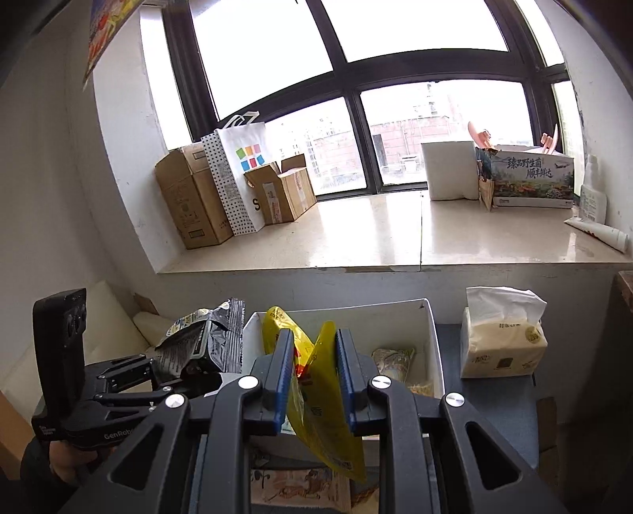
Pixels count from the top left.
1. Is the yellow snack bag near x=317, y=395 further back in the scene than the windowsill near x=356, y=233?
nope
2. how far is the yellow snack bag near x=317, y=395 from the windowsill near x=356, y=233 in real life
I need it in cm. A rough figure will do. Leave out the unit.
51
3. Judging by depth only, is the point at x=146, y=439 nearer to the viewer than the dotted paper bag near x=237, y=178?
yep
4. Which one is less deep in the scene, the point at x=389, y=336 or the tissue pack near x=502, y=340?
tissue pack near x=502, y=340
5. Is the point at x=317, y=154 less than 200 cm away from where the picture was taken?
yep
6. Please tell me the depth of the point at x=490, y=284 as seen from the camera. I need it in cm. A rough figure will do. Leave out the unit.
34
